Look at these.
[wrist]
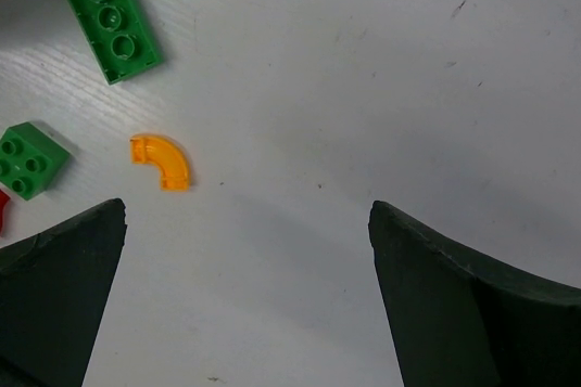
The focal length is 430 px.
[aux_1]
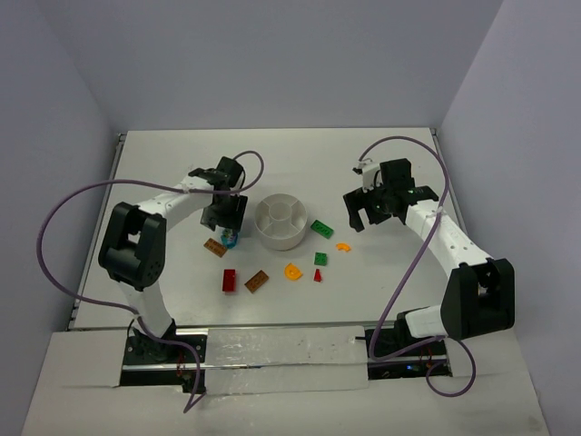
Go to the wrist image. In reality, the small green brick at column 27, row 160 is 3.7 cm wide.
